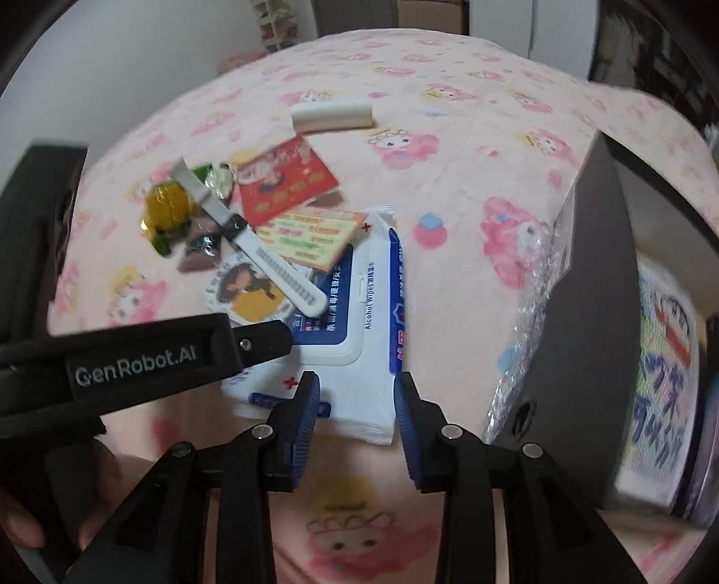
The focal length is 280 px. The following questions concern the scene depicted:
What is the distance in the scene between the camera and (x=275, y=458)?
0.067m

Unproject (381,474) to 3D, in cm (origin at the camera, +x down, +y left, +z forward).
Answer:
(9.8, -1.5, 14.2)

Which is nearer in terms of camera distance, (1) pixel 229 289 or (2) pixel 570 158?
(1) pixel 229 289

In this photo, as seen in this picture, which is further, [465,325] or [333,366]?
[465,325]

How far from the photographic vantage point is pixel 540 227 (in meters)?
0.191

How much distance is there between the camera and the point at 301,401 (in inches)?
3.50

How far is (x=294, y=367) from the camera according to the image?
0.144 metres

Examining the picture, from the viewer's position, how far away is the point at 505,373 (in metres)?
0.151

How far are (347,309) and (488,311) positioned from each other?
9.3cm

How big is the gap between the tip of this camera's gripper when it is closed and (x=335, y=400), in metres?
0.016

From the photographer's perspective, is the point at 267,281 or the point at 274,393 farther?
the point at 267,281

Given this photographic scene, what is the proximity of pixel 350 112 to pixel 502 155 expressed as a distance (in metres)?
0.181

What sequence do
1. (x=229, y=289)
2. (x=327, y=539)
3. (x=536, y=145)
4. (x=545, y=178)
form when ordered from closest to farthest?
(x=327, y=539), (x=229, y=289), (x=545, y=178), (x=536, y=145)

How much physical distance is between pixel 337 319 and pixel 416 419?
7.8cm

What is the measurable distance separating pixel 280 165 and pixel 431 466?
0.958 feet

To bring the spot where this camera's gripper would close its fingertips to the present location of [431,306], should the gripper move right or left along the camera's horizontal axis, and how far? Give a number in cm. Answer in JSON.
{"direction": "right", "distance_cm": 4.8}

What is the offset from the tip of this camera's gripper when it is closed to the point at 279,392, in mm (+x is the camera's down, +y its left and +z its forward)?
(9, 41, 10)

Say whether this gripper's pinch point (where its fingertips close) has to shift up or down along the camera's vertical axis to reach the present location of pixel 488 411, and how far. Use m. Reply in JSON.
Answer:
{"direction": "down", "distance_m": 0.026}

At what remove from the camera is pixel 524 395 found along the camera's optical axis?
0.124 m

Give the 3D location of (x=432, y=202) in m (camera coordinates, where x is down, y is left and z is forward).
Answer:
(-0.087, -0.065, 0.212)

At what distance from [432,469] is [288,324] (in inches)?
4.55

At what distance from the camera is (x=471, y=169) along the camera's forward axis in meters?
0.227

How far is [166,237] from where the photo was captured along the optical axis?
231mm

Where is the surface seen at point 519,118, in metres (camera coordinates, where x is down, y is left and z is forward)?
(-0.271, -0.237, 0.276)

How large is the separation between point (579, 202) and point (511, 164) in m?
0.115

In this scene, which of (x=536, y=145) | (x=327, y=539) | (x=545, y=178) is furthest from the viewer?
(x=536, y=145)

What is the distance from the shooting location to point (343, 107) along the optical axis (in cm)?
26.8
